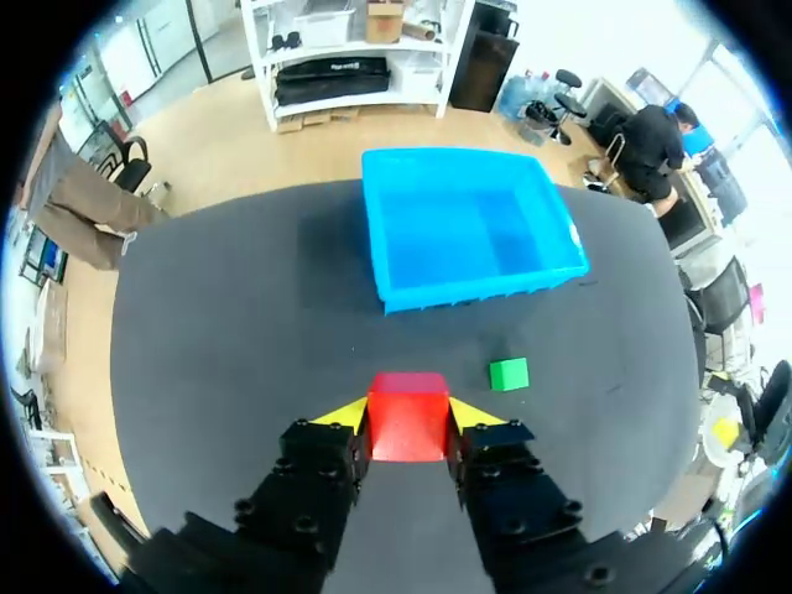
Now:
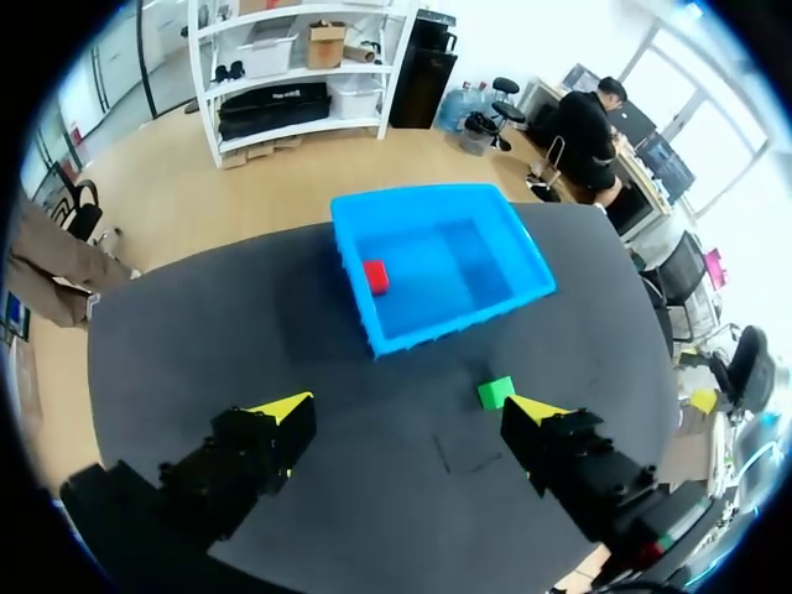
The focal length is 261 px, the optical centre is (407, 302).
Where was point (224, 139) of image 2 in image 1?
[280, 104]
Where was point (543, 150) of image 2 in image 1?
[603, 148]
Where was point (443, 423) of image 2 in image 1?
hidden
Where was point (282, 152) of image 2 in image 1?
[339, 122]
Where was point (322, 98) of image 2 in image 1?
[381, 72]
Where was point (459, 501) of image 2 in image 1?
[444, 484]
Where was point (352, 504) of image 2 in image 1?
hidden
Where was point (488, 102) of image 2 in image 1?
[550, 92]
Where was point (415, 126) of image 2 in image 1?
[475, 109]
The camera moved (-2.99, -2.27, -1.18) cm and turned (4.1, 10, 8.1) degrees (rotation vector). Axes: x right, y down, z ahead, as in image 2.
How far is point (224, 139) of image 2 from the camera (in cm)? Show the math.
Match in image 1: (280, 104)
Lens distortion: too large to triangulate
Estimated depth ≈ 102.7 cm
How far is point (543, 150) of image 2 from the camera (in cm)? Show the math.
Match in image 1: (603, 148)
Lens distortion: too large to triangulate
Estimated depth ≈ 209.5 cm
